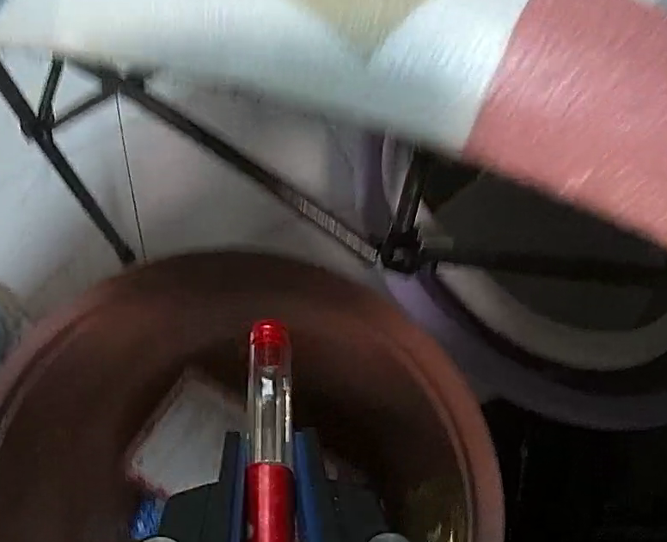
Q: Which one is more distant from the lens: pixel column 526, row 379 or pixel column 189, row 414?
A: Pixel column 526, row 379
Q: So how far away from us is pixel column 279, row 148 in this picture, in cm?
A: 75.4 cm
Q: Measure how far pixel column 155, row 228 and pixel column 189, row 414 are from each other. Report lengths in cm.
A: 42.9 cm
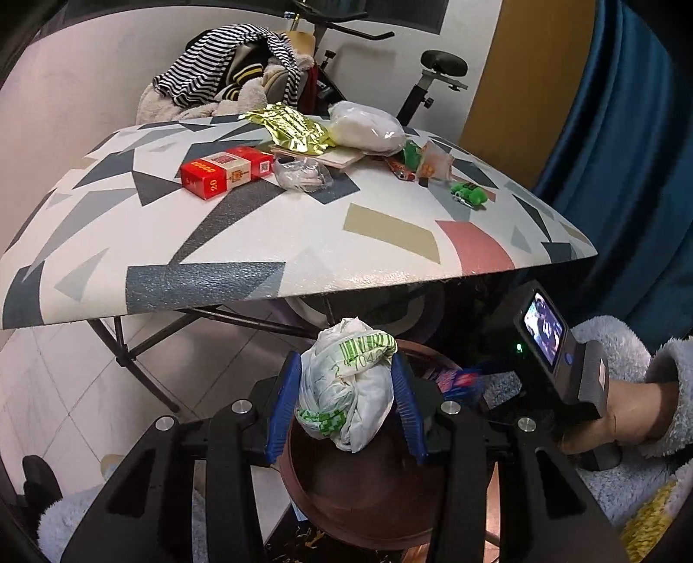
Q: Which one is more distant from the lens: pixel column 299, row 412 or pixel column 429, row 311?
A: Pixel column 429, row 311
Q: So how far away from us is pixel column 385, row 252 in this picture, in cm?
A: 20.6 cm
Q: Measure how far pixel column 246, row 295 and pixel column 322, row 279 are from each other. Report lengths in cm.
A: 5.2 cm
